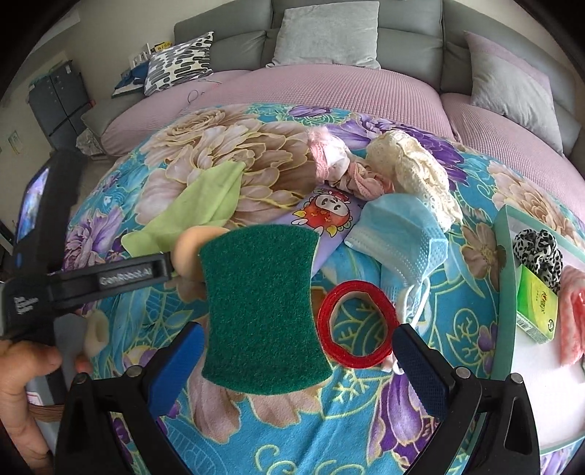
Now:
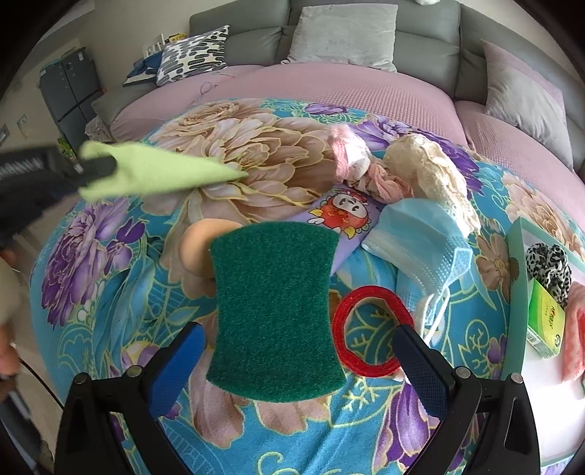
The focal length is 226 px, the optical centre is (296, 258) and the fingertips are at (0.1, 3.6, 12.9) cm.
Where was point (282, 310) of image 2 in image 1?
[267, 307]
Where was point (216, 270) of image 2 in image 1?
[206, 273]
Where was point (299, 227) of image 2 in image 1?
[281, 228]
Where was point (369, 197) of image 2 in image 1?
[351, 195]
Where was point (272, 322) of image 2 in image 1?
[258, 318]
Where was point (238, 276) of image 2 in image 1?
[226, 278]
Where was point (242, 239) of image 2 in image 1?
[228, 243]
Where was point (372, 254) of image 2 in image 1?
[355, 250]
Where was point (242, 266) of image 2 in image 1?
[229, 268]
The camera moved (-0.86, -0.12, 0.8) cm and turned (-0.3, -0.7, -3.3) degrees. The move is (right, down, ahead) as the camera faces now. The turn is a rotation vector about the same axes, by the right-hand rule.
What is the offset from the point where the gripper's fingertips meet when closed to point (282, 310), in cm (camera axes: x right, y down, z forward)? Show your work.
Match in image 1: (267, 307)
Lens distortion: small
Without the rotation = (267, 307) rotated by (0.3, 0.7, 3.3) degrees = (267, 304)
Disparity in x = 267 - 282 = -15 px
Pixels from centre = 267 - 296 = -29 px
Depth = (focal length × move right - pixels from centre × move ahead) / disparity = (226 × (-0.86) - (-29) × 0.8) / (-15) = (-194.36 - (-23.2)) / (-15) = -171.16 / (-15) = 11.4 cm
Right of the camera = (x - centre x) × depth / focal length = (282 - 296) × 11.4 / 226 = -0.7 cm
Down from the camera = (y - centre y) × depth / focal length = (310 - 258) × 11.4 / 226 = 2.6 cm
Offset = (right, down, depth) - fingertips = (-0.7, 2.6, 11.4) - (0.1, 3.6, 12.9) = (-0.8, -1.0, -1.5) cm
Would the fingertips close on that exact spot? maybe
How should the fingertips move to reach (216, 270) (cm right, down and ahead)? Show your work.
Match in image 1: (206, 273)
Lens distortion: small
Without the rotation = (206, 273) rotated by (0.3, 0.7, 3.3) degrees = (209, 267)
Disparity in x = 209 - 216 = -7 px, too small to triangulate
Estimated depth ≈ 12.1 cm
Right of the camera ≈ -4.5 cm
Down from the camera ≈ 0.7 cm
Offset = (right, down, depth) - fingertips = (-4.5, 0.7, 12.1) - (0.1, 3.6, 12.9) = (-4.6, -2.9, -0.8) cm
Would the fingertips close on that exact spot? no
